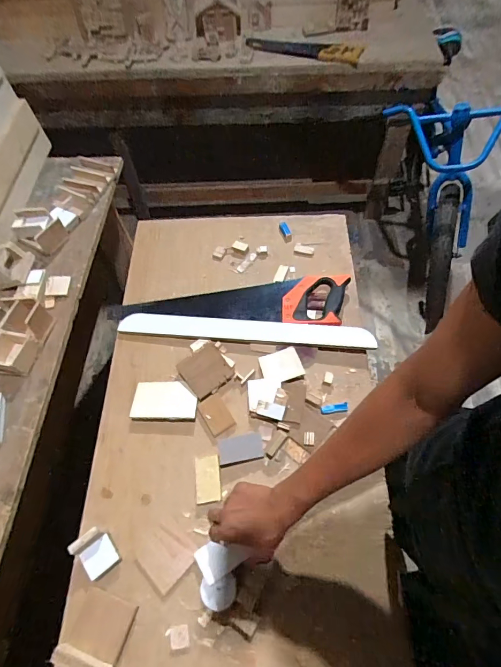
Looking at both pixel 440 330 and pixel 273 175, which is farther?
pixel 273 175

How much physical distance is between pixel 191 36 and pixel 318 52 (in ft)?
1.825

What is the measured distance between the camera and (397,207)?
1958 mm

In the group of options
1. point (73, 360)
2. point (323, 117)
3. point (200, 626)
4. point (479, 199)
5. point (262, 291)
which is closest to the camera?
point (200, 626)

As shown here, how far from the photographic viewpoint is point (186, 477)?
0.678 meters

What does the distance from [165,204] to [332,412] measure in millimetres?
1740

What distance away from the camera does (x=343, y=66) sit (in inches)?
51.96

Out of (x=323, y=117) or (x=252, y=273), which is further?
(x=323, y=117)

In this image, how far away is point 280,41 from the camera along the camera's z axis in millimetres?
1530

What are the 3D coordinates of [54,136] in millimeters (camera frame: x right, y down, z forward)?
(-868, -872, 1695)

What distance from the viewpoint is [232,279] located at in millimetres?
867

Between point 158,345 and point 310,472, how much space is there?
1.416 feet

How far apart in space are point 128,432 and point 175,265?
0.381 metres

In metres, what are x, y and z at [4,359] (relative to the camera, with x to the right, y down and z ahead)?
(-0.503, 0.053, 0.786)

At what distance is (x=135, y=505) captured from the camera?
2.153 ft

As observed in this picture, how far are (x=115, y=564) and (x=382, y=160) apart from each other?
176.8 centimetres

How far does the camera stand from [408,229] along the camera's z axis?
1908mm

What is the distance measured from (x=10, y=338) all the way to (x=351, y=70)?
54.09 inches

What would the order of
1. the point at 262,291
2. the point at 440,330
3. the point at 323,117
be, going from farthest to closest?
the point at 323,117 > the point at 262,291 > the point at 440,330

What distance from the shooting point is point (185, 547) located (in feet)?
2.054

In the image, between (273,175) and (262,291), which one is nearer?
(262,291)

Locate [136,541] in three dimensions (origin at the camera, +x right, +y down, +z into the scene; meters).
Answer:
(-0.186, 0.342, 0.630)

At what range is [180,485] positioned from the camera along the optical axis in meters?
0.673
